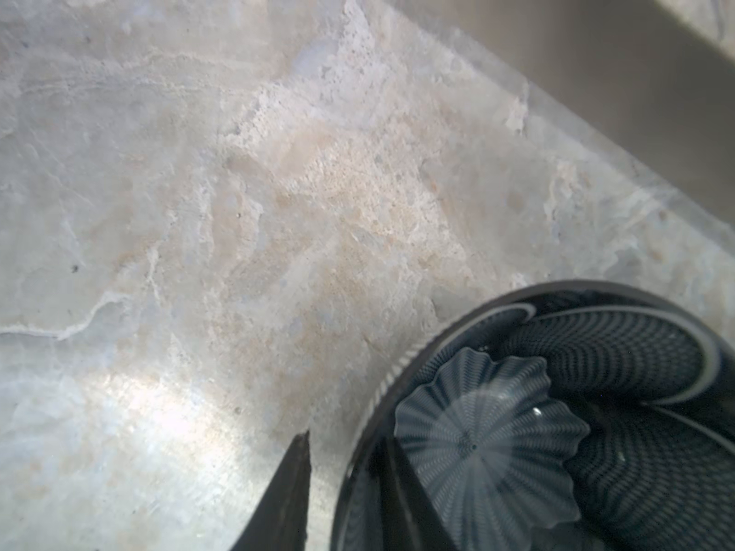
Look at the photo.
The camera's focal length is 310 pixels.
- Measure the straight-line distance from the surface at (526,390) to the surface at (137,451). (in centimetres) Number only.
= 14.4
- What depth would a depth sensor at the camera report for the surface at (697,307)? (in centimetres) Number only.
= 15.2
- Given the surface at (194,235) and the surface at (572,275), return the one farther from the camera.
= surface at (572,275)
